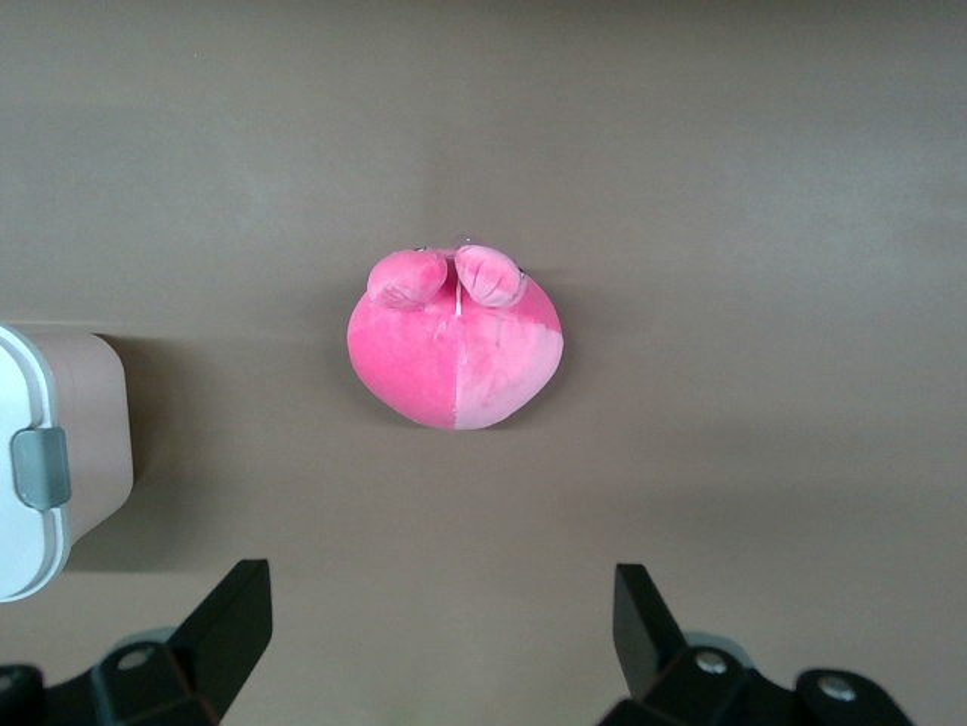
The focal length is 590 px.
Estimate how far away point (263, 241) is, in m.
0.58
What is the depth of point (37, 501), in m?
0.46
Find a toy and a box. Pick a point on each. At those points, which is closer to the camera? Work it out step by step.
Toy: at (458, 341), depth: about 45.2 cm
Box: at (83, 409), depth: about 51.0 cm
Compare the depths: 45.2 < 51.0
Closer to the camera: toy
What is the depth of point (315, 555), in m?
0.63
